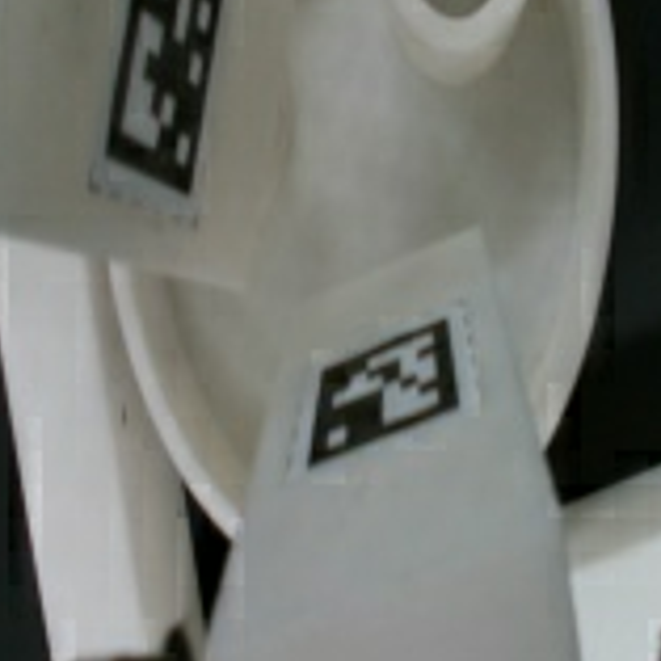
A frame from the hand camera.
the spot at pixel (536, 524) distance from viewpoint: 0.060 m
3D dist the spot at pixel (637, 397) to the spot at pixel (536, 524): 0.104 m
3D distance between the spot at pixel (578, 326) and the spot at pixel (507, 174): 0.029 m
spatial distance the spot at pixel (591, 86) to the spot at pixel (82, 326): 0.104 m
camera distance difference the spot at pixel (208, 296) vs the spot at pixel (591, 86): 0.028 m
